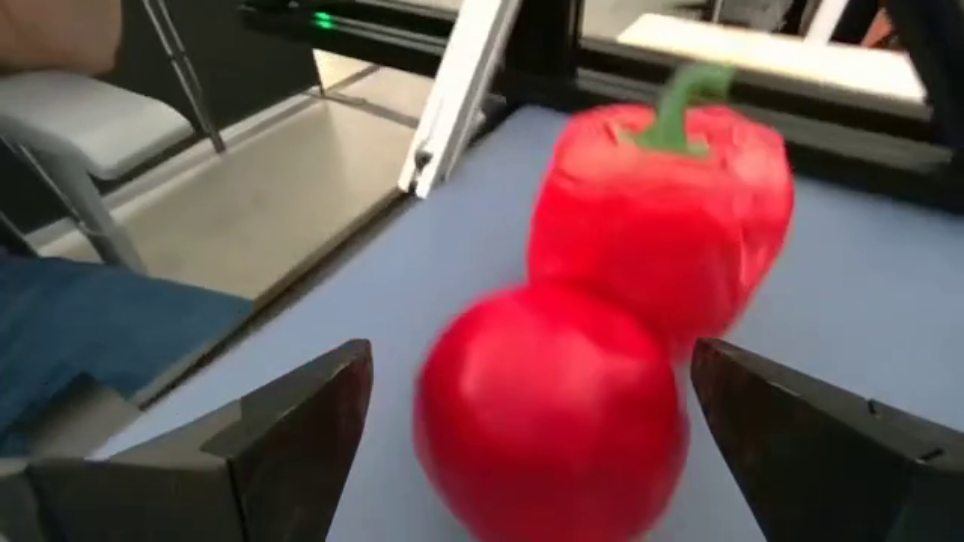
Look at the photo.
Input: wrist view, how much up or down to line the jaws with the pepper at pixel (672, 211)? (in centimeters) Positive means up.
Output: 3.0
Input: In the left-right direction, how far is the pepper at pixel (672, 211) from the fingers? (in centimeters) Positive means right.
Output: 3.3
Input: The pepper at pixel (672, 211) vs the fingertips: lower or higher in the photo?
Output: higher
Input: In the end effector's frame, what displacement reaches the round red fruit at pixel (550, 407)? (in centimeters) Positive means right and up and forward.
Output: 0.2, -0.1, -1.7
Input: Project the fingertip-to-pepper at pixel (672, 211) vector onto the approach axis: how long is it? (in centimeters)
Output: 1.5
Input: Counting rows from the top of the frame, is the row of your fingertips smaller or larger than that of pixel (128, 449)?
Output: smaller
